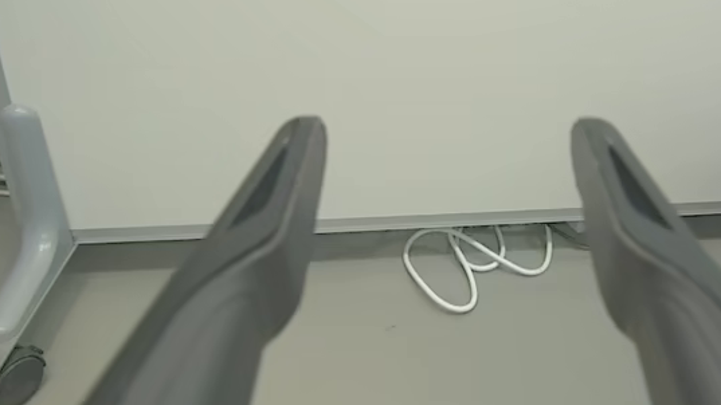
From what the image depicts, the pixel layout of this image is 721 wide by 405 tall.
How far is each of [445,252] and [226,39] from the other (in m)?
0.394

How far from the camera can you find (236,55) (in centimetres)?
70.5

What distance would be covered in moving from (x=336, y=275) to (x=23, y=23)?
1.466 ft

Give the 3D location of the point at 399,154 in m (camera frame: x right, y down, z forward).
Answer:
(0.046, -0.056, 0.775)

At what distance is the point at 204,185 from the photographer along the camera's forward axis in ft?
2.639

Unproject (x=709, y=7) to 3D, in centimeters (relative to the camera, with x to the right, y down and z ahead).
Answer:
(38.7, -21.3, 65.6)

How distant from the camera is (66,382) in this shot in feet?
2.489

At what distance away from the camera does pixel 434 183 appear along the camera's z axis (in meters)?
0.800

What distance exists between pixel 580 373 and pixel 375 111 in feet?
1.191

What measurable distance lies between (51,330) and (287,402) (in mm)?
297

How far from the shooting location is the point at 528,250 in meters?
0.877

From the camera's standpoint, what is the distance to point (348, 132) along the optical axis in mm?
757

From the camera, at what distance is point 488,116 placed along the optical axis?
743 mm

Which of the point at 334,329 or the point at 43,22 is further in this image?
the point at 334,329

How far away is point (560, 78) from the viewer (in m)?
0.713

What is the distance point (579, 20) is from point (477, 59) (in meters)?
0.121

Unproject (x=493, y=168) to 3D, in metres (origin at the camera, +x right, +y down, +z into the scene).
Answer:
(0.161, -0.040, 0.786)

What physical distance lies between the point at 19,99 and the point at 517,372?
23.78 inches

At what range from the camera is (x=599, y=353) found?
2.414ft

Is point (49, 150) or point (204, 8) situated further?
point (49, 150)

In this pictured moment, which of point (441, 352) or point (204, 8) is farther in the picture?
point (441, 352)
